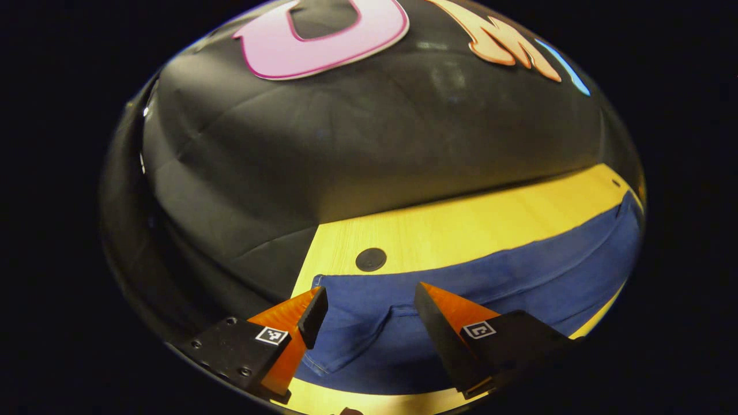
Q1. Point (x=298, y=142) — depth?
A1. 259 mm

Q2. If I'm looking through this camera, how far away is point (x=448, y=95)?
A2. 202 mm

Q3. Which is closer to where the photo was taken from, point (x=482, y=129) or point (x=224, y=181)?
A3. point (x=482, y=129)

